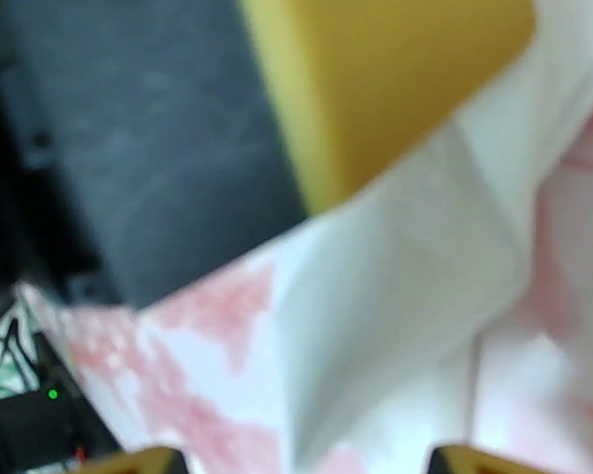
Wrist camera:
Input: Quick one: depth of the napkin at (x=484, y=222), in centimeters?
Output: 10.3 centimeters
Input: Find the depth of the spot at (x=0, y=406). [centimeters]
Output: 37.5 centimeters
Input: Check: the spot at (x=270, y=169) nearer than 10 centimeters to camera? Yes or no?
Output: Yes
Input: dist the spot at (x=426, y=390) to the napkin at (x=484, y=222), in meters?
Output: 0.044 meters
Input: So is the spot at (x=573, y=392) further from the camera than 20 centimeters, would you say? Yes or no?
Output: No
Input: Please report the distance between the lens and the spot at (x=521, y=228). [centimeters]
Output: 9.7 centimeters
